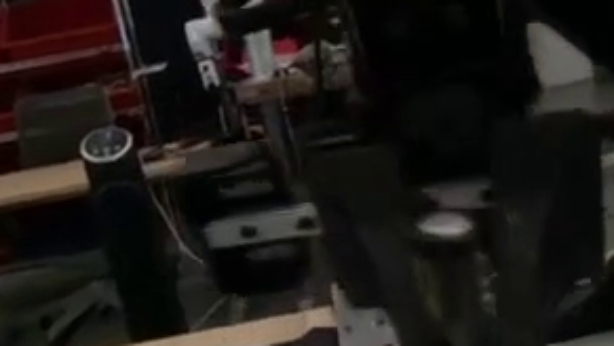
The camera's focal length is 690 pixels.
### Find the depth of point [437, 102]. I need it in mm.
Looks like 211 mm.

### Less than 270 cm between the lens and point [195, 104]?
Nope

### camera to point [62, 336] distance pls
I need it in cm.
Somewhere near 318 cm.

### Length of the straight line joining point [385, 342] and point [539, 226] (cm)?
About 42 cm apart.

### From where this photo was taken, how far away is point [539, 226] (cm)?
The camera is 18 cm from point [539, 226].

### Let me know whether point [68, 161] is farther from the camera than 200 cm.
Yep

